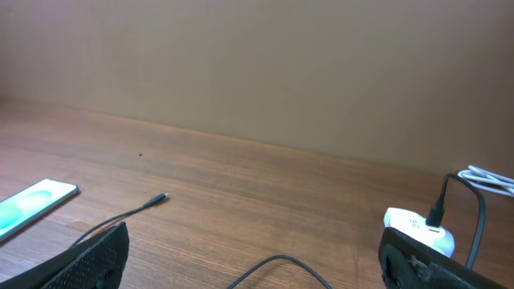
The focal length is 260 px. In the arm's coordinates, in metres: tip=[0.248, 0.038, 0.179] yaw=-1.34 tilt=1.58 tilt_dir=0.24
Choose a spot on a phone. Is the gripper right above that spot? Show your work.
Phone: pixel (27, 205)
Where the gripper would land: below the picture
Offset right in the picture: about -0.312 m
Offset up in the picture: about 0.227 m
Picture right, in the arm's axes = (cos(yaw), sin(yaw)) = (cos(-1.34), sin(-1.34)) = (0.229, -0.973)
Picture up, in the arm's axes = (-sin(yaw), cos(yaw)) = (0.973, 0.229)
Move = offset right * picture right + offset up * picture up = -0.312 * (0.229, -0.973) + 0.227 * (0.973, 0.229) = (0.149, 0.356) m
New position = tip + move = (0.248, 0.038) + (0.149, 0.356) = (0.397, 0.394) m
Length of the move = sqrt(0.149^2 + 0.356^2) = 0.386 m
Lined up (within 0.02 m)? 0.386 >= 0.02, so no
